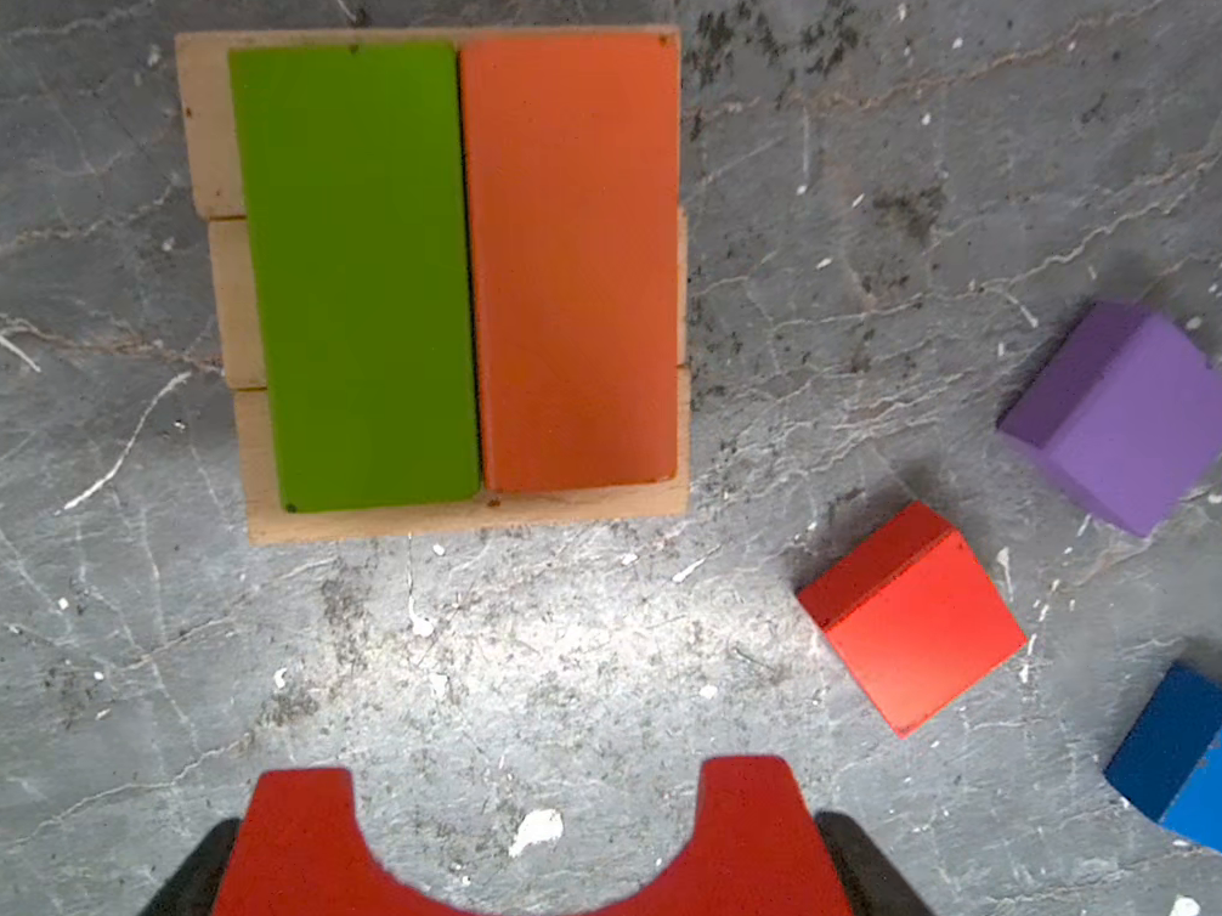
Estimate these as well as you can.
Input: Which is horizontally closer to the image's right edge, the orange block @ (569, 101) or the green block @ (341, 117)?
Output: The orange block.
Input: Someone directly behind the camera, looking where it looks, wants to face the orange-red block @ (909, 608). Should they turn left or right?
Output: Right.
Input: Were the photo reflected across its vertical midline, where would the green block @ (341, 117) end up, right or left?
Output: Right.
Input: If I want a cropped picture showing the orange block @ (569, 101) without the orange-red block @ (909, 608), should I cut from the left or right side?
Output: Right.
